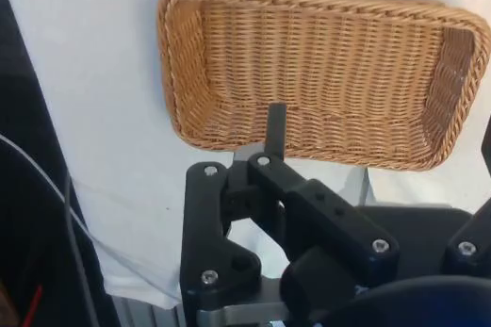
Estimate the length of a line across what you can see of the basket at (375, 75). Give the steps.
Real size: about 29.3 cm
Opposite edges: (162, 56), (475, 90)
Size in the image = sqrt((475 - 162)^2 + (90 - 56)^2) = 315 px
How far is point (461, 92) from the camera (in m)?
0.546
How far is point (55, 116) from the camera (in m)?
0.668
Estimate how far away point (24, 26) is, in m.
0.583
